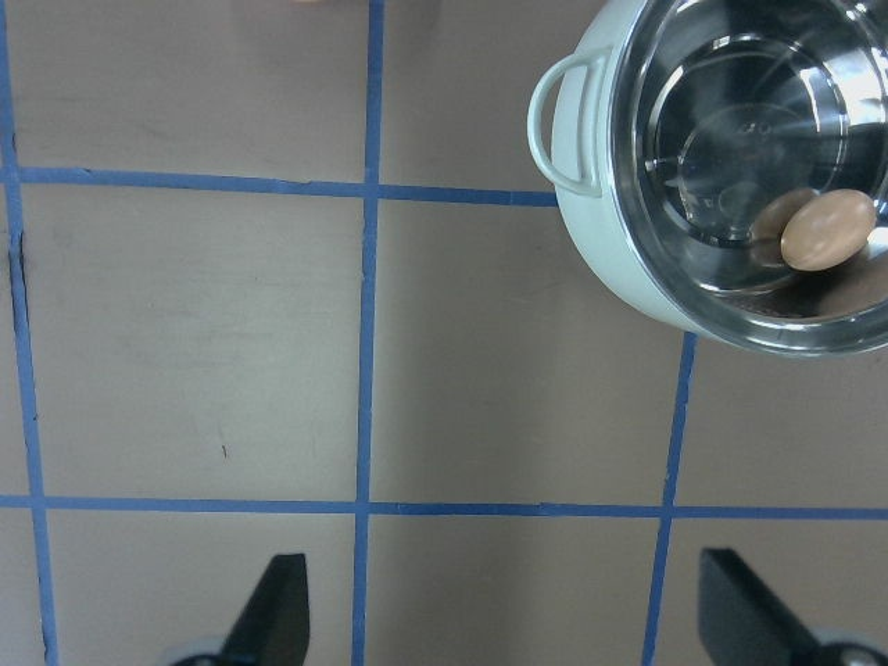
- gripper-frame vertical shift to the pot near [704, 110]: up 0.173 m
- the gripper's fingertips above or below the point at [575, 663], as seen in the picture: above
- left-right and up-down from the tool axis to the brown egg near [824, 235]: right 0.218 m, then up 0.094 m
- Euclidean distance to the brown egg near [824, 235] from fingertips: 0.339 m
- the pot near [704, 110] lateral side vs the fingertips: right
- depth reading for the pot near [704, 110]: 0.404 m
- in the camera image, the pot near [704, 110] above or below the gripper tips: above
